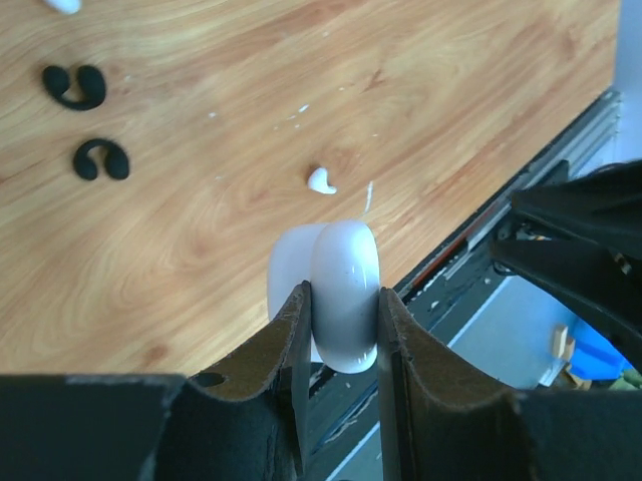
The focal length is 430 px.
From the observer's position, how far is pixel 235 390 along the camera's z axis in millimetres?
68

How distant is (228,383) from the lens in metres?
0.073

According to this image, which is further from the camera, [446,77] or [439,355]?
[446,77]

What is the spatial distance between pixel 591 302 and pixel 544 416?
0.226 metres

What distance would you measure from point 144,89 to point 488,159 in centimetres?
38.3

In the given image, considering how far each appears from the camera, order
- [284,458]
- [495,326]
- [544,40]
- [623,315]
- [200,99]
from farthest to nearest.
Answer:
[495,326] → [544,40] → [200,99] → [623,315] → [284,458]

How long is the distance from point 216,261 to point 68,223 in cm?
9.3

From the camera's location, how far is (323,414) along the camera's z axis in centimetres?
43.6

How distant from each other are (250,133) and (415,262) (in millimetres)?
244

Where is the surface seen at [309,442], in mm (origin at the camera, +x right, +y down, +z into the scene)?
(-11, 204, 436)

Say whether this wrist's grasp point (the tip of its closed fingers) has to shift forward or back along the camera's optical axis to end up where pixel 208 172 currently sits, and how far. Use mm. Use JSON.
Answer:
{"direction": "forward", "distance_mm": 135}

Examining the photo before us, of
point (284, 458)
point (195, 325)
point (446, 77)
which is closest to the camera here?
point (284, 458)

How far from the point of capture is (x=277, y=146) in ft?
1.022

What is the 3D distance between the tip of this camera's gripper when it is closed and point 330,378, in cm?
30.4

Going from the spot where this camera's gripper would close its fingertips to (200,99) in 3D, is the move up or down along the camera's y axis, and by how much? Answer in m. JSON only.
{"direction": "up", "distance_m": 0.104}

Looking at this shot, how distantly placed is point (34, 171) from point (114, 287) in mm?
78

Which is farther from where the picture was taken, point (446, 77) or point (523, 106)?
point (523, 106)

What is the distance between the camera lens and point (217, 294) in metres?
0.316

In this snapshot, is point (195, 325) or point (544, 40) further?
point (544, 40)

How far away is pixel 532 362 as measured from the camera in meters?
0.813

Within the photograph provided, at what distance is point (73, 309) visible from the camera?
10.14 inches

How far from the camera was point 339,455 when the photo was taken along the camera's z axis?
1.544 ft

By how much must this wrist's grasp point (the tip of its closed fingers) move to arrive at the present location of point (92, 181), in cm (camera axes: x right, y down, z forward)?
(-13.3, -5.1, 9.5)

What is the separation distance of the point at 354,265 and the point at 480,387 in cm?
7.1

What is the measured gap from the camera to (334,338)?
13.7 centimetres

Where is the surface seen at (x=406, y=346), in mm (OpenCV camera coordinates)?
(19, 23, 93)

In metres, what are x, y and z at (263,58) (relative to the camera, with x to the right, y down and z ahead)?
(-0.037, -0.118, 0.284)
